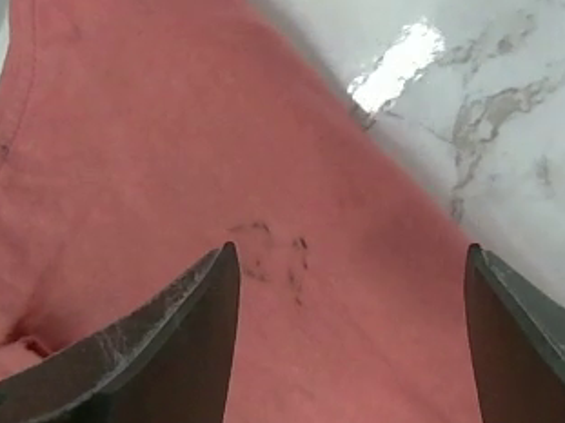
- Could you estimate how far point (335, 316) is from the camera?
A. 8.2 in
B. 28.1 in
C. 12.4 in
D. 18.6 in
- A.
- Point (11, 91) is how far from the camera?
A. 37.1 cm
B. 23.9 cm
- B.
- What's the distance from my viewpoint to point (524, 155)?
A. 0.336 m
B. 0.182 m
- B.
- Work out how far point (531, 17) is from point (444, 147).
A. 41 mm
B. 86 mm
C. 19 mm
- A.
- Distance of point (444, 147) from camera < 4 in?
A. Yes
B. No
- B.
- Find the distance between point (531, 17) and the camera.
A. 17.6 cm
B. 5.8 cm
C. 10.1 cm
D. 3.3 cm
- A.
